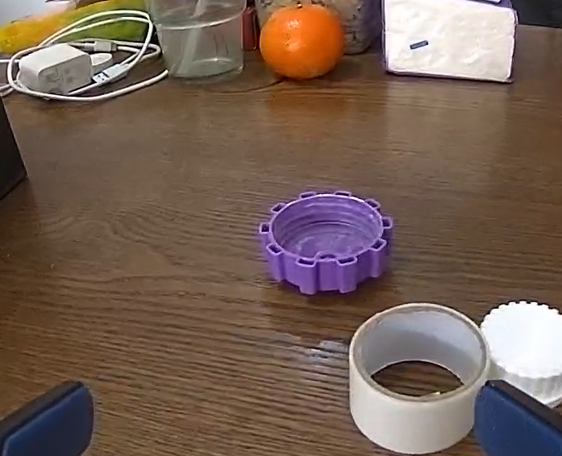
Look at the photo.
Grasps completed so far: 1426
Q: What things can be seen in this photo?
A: There is a purple lid, a roll of tape, a white ridged cap, an orange fruit, a clear cup, a charger with a white cable, and a pack of what look like tissues on a wooden table.
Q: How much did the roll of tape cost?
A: I can't tell the price of the tape from a photo.
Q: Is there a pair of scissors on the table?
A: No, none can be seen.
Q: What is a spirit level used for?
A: A spirit level is used to check whether a surface is perfectly horizontal or vertical.
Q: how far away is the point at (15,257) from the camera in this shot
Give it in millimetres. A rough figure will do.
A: 286 mm
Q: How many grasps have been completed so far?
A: So far, 1426 grasps have been completed.
